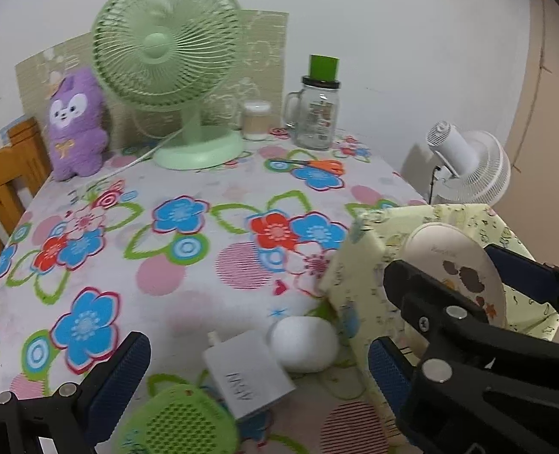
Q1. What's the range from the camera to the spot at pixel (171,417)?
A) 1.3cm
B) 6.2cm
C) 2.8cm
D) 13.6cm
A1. D)

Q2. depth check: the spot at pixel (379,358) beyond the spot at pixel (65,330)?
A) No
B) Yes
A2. A)

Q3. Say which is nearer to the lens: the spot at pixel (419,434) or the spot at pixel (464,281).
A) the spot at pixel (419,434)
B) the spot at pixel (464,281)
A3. A)

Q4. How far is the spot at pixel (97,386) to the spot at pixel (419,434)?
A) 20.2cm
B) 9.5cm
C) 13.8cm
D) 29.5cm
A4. B)

